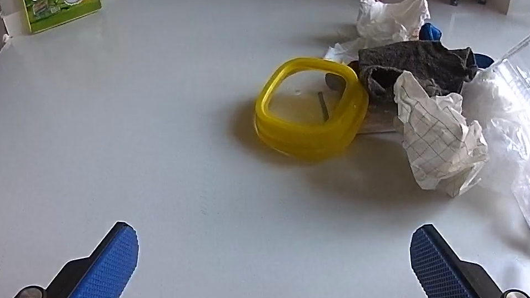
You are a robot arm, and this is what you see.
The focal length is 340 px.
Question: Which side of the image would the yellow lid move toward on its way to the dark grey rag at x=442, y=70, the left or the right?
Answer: right

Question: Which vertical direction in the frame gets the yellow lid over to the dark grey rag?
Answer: up

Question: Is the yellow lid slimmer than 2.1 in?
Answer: no

